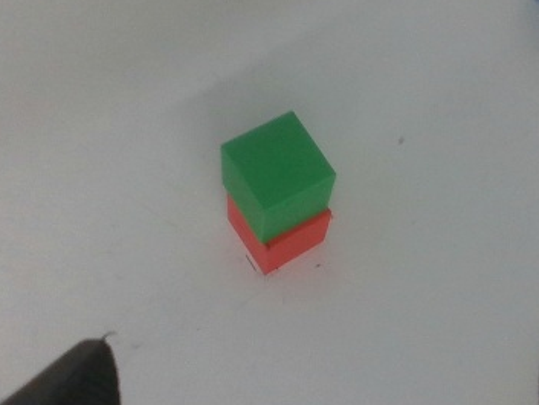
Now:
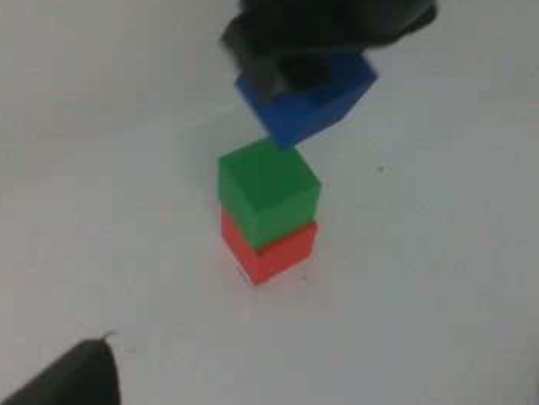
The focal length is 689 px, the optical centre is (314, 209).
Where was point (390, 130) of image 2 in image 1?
[410, 98]
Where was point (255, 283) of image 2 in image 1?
[265, 272]
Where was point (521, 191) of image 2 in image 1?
out of view
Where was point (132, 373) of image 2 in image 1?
[135, 371]
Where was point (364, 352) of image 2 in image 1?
[381, 346]
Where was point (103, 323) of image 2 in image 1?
[103, 317]
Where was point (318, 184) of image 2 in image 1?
[332, 173]
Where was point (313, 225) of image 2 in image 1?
[326, 213]
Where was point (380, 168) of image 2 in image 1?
[400, 142]
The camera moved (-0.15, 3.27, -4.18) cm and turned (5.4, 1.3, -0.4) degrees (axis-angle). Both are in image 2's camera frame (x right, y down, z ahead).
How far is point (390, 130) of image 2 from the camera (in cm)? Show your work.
Same point in image 1: (410, 98)
Lens distortion: small
Without the rotation = (410, 98) rotated by (-5.4, -1.3, 0.4) degrees = (394, 165)
Parallax in y = 165 - 130 = 35 px
Pixels from centre = 165 - 209 = -44 px
Depth = (focal length * move down - pixels from centre * move ahead) / parallax = (689 * 3.27 - (-44) * (-4.18)) / 35 = (2253.03 - 183.92) / 35 = 2069.11 / 35 = 59.1 cm
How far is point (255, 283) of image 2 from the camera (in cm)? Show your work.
Same point in image 1: (265, 272)
Lens distortion: small
Without the rotation = (265, 272) rotated by (-5.4, -1.3, 0.4) degrees = (248, 338)
Parallax in y = 338 - 283 = 55 px
Pixels from centre = 338 - 209 = 129 px
Depth = (focal length * move down - pixels from centre * move ahead) / parallax = (689 * 3.27 - 129 * (-4.18)) / 55 = (2253.03 - (-539.22)) / 55 = 2792.25 / 55 = 50.8 cm
